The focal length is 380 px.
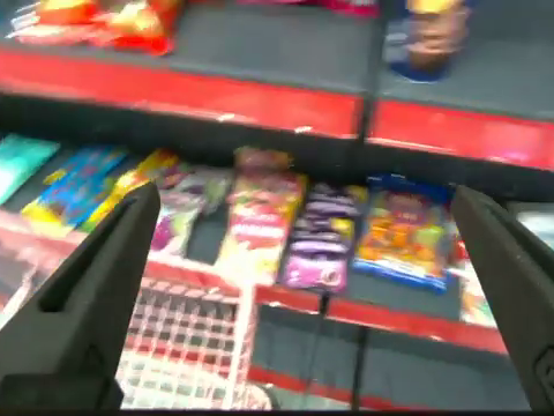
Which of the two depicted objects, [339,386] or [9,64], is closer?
[9,64]

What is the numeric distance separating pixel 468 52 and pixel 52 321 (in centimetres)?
43.9

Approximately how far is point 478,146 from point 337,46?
0.180 metres

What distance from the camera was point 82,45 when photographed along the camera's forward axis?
0.417m

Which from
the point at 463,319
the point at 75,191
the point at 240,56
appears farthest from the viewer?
the point at 75,191

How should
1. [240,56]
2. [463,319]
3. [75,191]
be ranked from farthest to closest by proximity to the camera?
[75,191] > [463,319] > [240,56]

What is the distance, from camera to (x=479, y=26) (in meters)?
0.428

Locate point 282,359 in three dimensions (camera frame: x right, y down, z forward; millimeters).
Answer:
(15, 400, 976)

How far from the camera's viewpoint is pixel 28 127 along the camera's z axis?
0.938m

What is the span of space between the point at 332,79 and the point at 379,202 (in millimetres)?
427

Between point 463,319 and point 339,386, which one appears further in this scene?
point 339,386

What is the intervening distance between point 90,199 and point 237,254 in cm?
35.5

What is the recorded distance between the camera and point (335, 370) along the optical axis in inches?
37.88

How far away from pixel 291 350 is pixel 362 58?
0.804 meters

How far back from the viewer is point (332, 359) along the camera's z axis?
3.202ft

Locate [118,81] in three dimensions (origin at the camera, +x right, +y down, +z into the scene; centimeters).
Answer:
(-16.9, -13.5, 40.2)

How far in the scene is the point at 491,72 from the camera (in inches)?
14.34

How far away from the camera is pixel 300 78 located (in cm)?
36.3

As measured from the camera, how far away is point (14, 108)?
2.941ft

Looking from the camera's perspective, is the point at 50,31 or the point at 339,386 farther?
the point at 339,386

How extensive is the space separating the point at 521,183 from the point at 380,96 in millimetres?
569

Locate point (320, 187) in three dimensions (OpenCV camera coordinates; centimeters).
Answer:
(9.4, -4.2, 80.3)

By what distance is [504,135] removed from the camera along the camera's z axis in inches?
13.00
